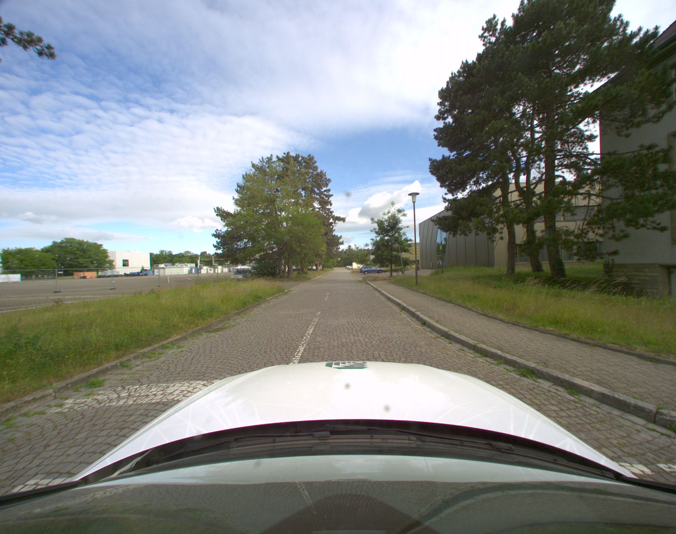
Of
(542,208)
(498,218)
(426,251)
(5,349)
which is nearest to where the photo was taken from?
(5,349)

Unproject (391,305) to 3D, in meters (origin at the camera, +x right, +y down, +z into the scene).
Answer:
(1.91, 1.59, 10.01)

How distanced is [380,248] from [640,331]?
20915 mm

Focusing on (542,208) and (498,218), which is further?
(498,218)

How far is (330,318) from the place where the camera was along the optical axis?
745 cm

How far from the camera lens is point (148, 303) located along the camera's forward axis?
9676 millimetres

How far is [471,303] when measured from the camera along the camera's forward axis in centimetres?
799

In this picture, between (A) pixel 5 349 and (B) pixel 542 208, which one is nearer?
(A) pixel 5 349

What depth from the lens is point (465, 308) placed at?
7.77m

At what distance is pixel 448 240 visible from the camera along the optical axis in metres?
40.5

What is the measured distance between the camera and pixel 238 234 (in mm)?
32178

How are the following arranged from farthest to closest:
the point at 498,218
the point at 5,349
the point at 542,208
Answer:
the point at 498,218
the point at 542,208
the point at 5,349

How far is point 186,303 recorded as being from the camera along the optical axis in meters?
8.37

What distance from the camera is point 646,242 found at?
14233 millimetres

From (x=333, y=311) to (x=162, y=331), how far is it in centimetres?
471

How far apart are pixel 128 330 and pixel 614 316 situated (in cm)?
1023

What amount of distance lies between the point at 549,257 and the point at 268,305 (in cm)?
1733

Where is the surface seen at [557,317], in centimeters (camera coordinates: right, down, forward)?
(464, 112, 547)

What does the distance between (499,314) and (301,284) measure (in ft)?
63.3

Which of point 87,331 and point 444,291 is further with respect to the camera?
point 444,291

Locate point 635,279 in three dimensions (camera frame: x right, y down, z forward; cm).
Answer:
(1714, 82, 1482)

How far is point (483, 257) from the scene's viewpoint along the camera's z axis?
3065 cm

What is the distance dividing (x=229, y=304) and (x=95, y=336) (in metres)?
4.91
